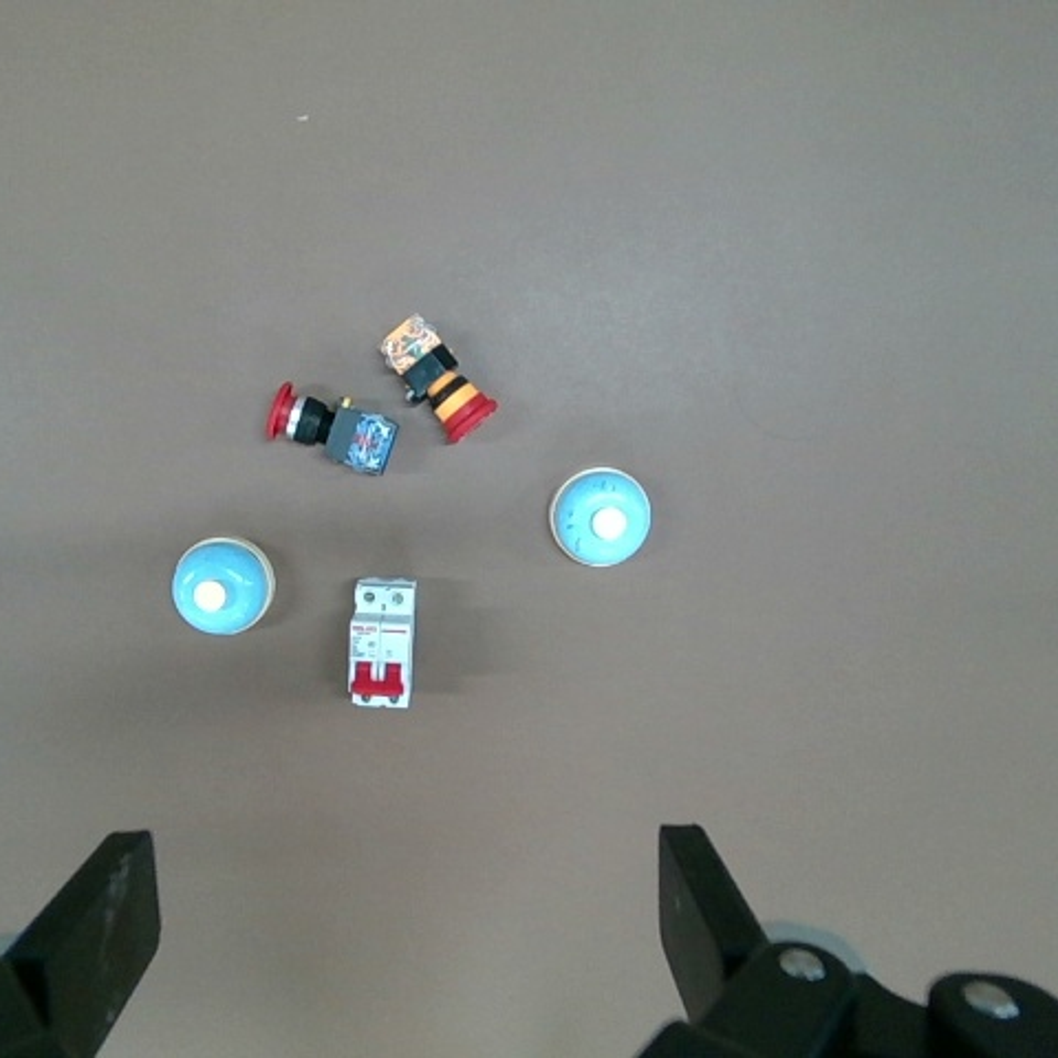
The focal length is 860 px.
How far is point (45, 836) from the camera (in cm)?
58.9
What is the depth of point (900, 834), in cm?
59.1
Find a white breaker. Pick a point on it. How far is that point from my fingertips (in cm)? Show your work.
Where the fingertips would meet: pixel (407, 843), depth: about 16.4 cm
White breaker: pixel (382, 627), depth: about 50.6 cm
Forward = object depth - fingertip depth = 50.6 - 16.4 = 34.2 cm
Right of the fingertips: about -3.7 cm
Down from the fingertips: about -0.4 cm
Distance = sqrt(forward^2 + right^2 + down^2) = sqrt(34.2^2 + (-3.7)^2 + (-0.4)^2) = 34.4 cm
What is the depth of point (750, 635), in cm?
57.1
